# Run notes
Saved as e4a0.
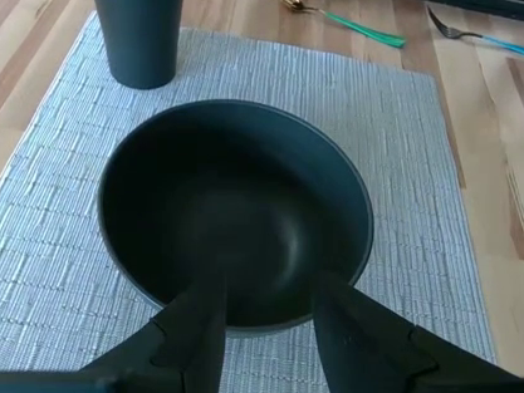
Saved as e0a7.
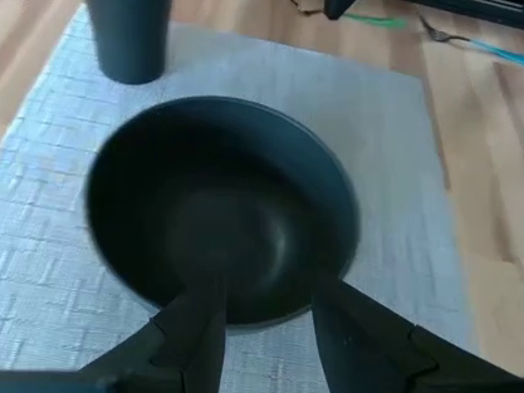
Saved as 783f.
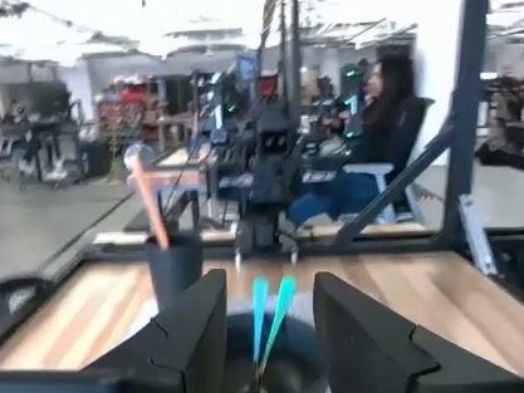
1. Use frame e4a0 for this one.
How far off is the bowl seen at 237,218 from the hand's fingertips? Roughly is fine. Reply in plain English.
The distance separating the bowl seen at 237,218 from the fingertips is 18 cm.
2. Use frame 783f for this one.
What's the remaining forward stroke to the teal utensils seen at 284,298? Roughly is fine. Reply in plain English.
Along the tool axis, the teal utensils seen at 284,298 sits beyond the tool tip by 30 cm.
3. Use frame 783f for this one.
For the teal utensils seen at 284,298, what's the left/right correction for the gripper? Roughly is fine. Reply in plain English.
To line the gripper up with the teal utensils seen at 284,298, it needs to move 4 cm right.
